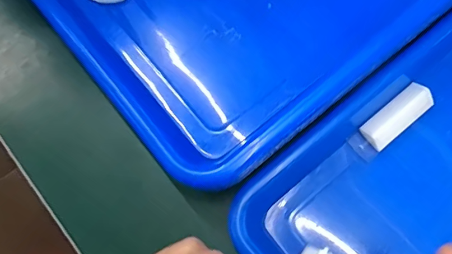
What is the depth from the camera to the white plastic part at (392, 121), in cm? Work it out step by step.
Edges: (366, 141), (428, 88)
Physical span across the view ≈ 5.8 cm
Span in the image = √((428 − 366)² + (141 − 88)²) = 82 px
Focal length ≈ 420 px
Depth = focal length × physical span ÷ span in the image = 420 × 5.8 ÷ 82 = 29.7 cm
